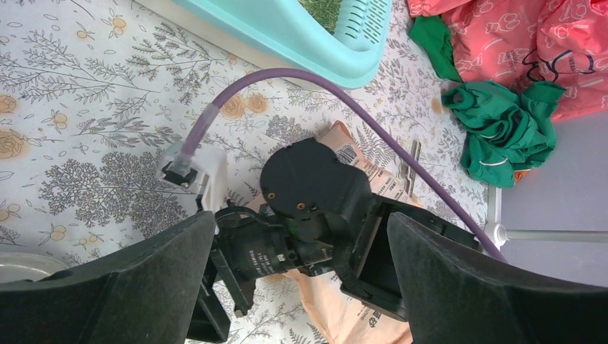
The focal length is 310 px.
Q: Please tell me the depth of the surface at (343, 305) as seen from the camera. Use centimetres.
A: 37.7 centimetres
Q: Between the surface at (195, 190) and the surface at (165, 240), what's closest to the camera?
A: the surface at (165, 240)
Q: Let me check the distance from the surface at (361, 276) to the surface at (404, 19). Use centimetres.
A: 63.4 centimetres
Q: Tell me if the surface at (590, 130) is nearer to the camera than 160 centimetres. Yes or no?
A: yes
Q: I need the actual distance from the surface at (590, 130) to the surface at (195, 190), not the on-screen one. Use centimetres.
A: 90.9 centimetres
Q: depth of the surface at (404, 19)
Use centimetres.
A: 67.5 centimetres
Q: camera distance: the surface at (92, 44) less than the surface at (361, 276)? Yes or no?
A: no
